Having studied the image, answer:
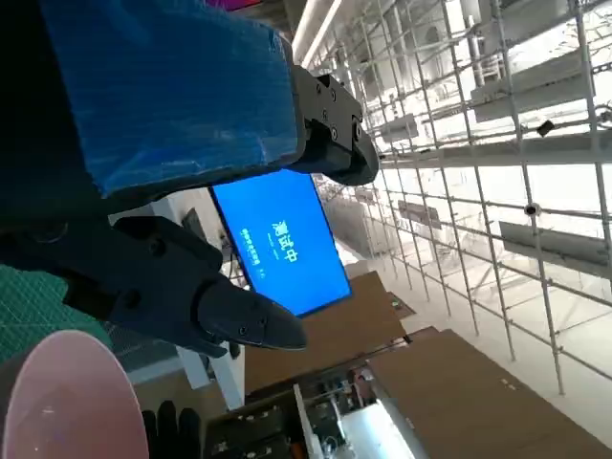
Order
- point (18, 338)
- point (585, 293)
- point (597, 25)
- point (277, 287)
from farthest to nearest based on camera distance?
1. point (585, 293)
2. point (597, 25)
3. point (277, 287)
4. point (18, 338)

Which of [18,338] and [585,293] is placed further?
[585,293]

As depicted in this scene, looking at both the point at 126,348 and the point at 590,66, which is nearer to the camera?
the point at 126,348

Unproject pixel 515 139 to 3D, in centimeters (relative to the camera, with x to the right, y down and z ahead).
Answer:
(166.2, -73.1, 293.0)

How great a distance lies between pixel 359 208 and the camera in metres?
5.838

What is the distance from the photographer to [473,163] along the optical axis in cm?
349.9

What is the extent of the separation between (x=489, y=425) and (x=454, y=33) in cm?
319.4

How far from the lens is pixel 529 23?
2.547 metres

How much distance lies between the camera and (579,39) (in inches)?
88.14

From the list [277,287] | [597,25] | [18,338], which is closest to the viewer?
[18,338]

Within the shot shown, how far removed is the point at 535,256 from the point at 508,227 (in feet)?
1.187

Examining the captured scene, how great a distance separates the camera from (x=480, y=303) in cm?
401.6

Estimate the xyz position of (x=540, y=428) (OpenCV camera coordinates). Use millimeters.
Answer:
(1546, 1291, 2432)

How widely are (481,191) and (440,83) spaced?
3.800 ft

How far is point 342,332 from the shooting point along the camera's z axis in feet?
12.761

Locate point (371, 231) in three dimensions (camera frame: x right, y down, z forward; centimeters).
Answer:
(102.5, 0.0, 578.2)

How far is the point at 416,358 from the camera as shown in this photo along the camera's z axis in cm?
338.5

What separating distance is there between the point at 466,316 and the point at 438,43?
2904mm

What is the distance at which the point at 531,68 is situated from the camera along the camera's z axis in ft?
8.601

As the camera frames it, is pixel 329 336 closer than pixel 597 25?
No

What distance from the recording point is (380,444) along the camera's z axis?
3081 millimetres

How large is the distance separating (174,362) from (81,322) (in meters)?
1.176

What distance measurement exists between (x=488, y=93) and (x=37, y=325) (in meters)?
3.509
